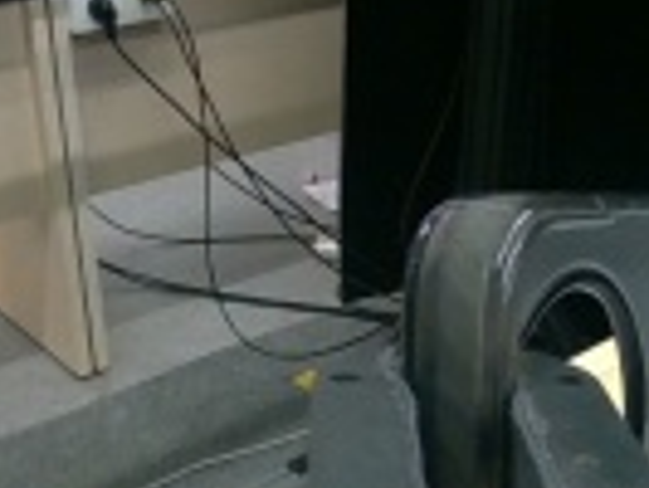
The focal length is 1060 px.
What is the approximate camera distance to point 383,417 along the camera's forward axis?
10.0 centimetres

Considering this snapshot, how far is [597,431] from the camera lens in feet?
0.299

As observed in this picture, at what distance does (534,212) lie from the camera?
0.116 m

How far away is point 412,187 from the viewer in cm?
166.5

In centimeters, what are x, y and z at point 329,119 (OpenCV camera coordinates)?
(1.2, -22.0, 196.2)

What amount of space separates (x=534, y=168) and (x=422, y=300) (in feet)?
4.822

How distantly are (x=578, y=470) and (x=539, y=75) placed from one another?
1472 mm

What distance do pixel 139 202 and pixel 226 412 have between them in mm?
835

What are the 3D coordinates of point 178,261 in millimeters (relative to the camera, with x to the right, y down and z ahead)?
(-304, 41, 2248)

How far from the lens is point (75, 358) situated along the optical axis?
6.137 feet

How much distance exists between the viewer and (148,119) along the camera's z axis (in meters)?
1.758

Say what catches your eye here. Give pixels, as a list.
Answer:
- dark case (597, 305)

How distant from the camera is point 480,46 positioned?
4.943 ft

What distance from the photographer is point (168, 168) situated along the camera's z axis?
1816 mm
